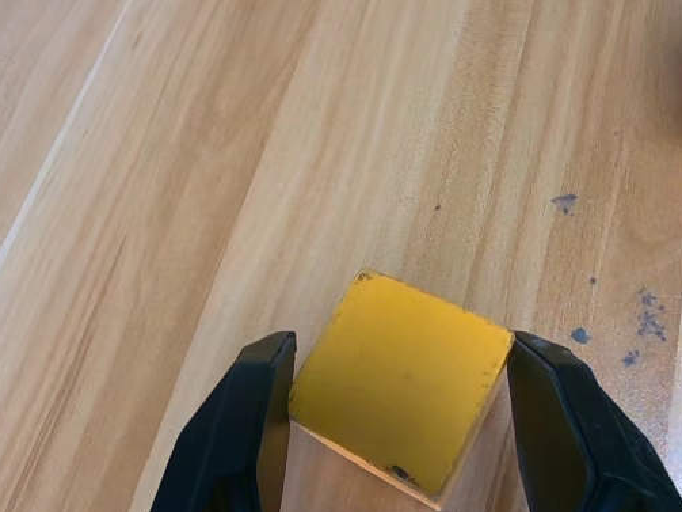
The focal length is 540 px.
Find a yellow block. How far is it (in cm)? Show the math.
Location: (397, 394)
Edges: (358, 463), (439, 297)
Size in pixels = √((439 - 358)² + (463 - 297)²) = 185 px
Real size ≈ 4.1 cm
Distance = focal length × real size / size in pixels = 540 × 4.1 / 185 = 12.0 cm
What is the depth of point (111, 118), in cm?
21.7
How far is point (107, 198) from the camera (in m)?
0.203
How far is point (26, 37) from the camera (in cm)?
24.3
